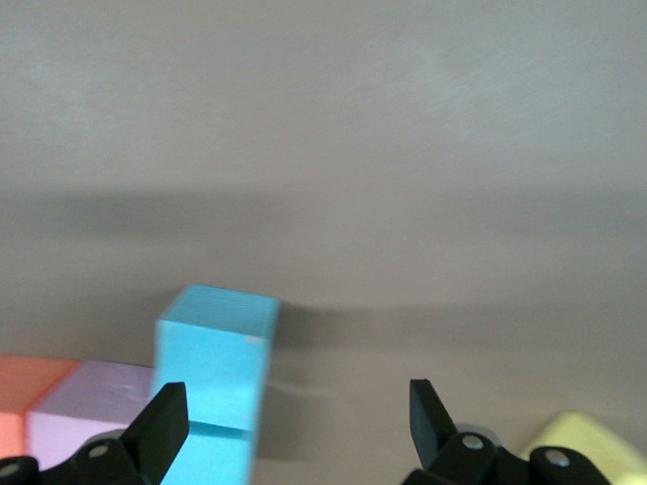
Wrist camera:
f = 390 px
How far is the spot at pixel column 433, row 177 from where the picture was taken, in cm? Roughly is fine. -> About 25 centimetres
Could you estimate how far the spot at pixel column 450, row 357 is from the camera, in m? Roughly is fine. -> About 0.29 metres
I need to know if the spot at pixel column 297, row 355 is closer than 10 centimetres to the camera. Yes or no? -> No
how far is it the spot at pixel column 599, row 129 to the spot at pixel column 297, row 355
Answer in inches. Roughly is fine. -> About 10 inches
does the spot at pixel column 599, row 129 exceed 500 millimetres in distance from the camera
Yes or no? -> No
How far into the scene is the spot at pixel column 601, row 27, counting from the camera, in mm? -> About 234 millimetres
